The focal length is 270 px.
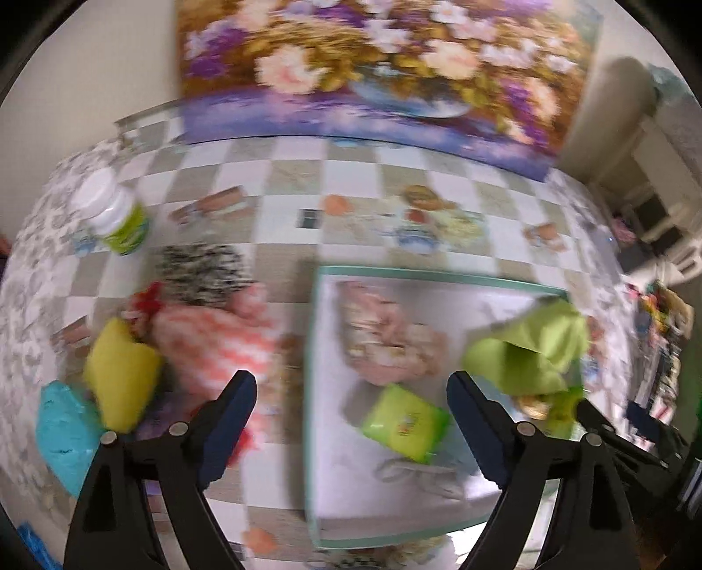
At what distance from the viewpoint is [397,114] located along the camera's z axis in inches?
11.50

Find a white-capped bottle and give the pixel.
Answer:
(114,215)

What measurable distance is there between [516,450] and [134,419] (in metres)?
0.231

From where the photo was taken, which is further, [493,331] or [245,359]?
[493,331]

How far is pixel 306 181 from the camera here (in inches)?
11.25

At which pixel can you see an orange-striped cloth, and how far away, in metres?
(211,342), 0.162 metres

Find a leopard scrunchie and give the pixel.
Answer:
[198, 272]

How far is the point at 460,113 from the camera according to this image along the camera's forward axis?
0.929ft

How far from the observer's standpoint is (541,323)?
23.2cm

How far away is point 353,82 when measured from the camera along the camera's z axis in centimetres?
25.4

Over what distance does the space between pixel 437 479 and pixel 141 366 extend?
0.863ft

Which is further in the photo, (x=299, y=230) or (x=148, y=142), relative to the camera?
(x=148, y=142)

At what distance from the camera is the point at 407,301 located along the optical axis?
0.246 m

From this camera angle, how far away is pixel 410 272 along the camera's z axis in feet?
0.753

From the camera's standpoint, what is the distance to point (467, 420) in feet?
0.284

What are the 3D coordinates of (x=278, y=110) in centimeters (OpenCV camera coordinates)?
(-9.3, -25.0, 27.9)

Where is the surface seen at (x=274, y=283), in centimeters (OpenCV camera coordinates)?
(-6.9, -1.7, 24.2)

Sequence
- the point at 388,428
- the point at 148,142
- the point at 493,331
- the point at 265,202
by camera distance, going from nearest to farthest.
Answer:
the point at 388,428, the point at 493,331, the point at 265,202, the point at 148,142

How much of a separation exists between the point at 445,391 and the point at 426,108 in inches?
13.61

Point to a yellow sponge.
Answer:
(116, 373)

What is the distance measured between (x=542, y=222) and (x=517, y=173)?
0.102 m
